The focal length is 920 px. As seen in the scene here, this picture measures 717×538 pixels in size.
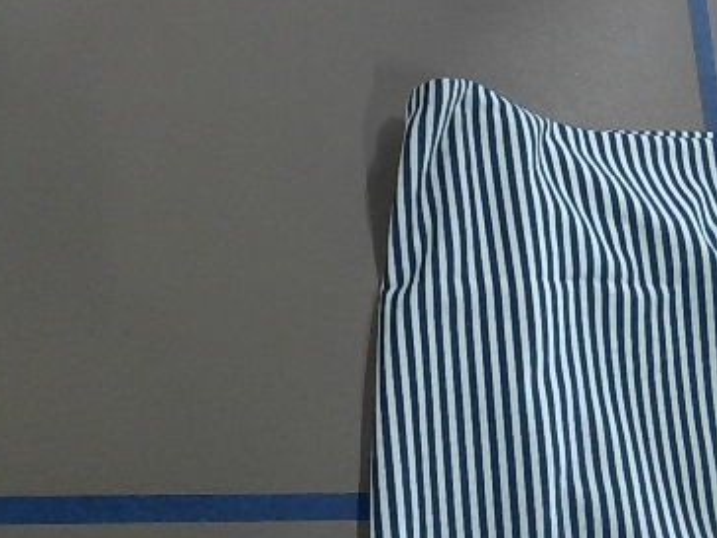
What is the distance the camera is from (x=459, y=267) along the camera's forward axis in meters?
0.385

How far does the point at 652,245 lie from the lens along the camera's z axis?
1.312 feet

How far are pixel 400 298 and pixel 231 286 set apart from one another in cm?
7.0

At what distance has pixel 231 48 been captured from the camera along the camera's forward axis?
396mm

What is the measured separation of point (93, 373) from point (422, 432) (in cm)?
13.1

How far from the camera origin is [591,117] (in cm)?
41.8

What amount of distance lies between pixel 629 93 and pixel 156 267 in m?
0.230

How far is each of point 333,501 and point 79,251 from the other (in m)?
0.140

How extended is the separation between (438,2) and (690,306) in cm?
17.6

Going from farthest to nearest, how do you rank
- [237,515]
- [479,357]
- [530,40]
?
1. [530,40]
2. [479,357]
3. [237,515]

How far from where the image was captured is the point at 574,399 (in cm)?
38.1

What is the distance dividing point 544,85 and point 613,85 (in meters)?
0.034

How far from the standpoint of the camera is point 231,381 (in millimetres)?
365

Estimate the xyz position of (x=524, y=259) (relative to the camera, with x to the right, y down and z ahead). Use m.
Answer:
(0.070, -0.004, 0.389)

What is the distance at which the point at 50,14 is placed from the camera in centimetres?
38.6

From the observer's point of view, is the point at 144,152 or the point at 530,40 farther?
the point at 530,40

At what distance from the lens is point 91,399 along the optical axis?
0.355m

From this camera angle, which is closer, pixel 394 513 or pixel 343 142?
pixel 394 513

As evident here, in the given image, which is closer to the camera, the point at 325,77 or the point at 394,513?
the point at 394,513

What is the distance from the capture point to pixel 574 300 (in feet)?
1.279

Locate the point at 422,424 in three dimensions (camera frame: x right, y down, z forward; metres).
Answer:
(0.025, 0.062, 0.370)

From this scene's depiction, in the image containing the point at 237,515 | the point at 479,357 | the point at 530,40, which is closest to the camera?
the point at 237,515

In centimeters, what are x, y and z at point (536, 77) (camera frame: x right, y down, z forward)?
(8.2, -8.8, 41.9)
